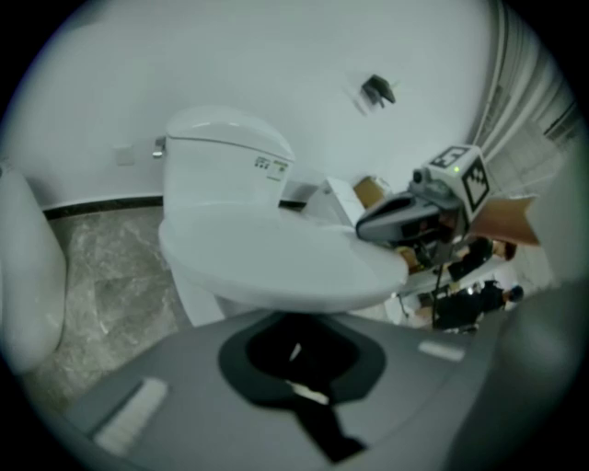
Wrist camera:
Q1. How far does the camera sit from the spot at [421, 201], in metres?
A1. 0.143m.

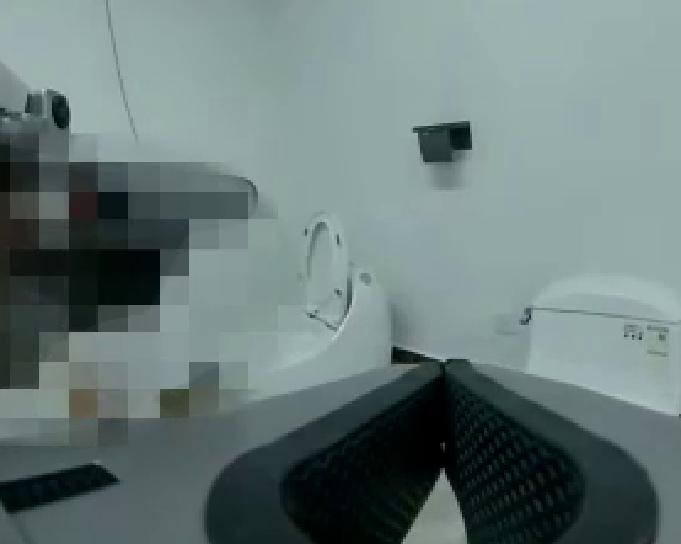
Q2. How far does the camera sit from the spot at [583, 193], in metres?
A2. 0.918m.

